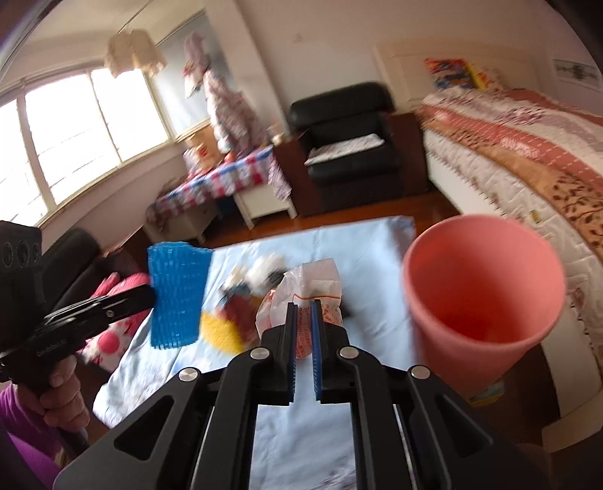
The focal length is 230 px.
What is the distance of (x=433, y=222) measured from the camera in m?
1.112

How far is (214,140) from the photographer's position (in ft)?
5.455

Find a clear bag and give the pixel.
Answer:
(312, 286)

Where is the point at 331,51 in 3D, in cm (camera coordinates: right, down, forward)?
(24.1, -166.0, 142.0)

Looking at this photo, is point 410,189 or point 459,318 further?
point 410,189

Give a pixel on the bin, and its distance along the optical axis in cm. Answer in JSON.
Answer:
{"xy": [482, 301], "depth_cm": 31.7}

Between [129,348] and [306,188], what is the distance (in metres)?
1.324

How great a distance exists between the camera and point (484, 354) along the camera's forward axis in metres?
0.146

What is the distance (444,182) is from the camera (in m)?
1.072

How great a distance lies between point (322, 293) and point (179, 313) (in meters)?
0.115

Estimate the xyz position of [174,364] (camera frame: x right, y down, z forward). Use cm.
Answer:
(-20.4, 18.4, 29.7)

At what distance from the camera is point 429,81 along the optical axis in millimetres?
1286

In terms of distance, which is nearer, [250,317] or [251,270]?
[250,317]

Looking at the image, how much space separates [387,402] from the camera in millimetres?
52

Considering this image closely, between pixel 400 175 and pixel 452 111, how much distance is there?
55.3 cm

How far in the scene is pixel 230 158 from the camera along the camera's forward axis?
1.556 metres

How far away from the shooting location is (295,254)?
42.1 centimetres

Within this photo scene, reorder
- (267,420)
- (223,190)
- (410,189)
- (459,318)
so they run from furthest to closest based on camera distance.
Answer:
(223,190), (410,189), (459,318), (267,420)

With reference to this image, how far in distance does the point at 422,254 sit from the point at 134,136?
101.04 inches
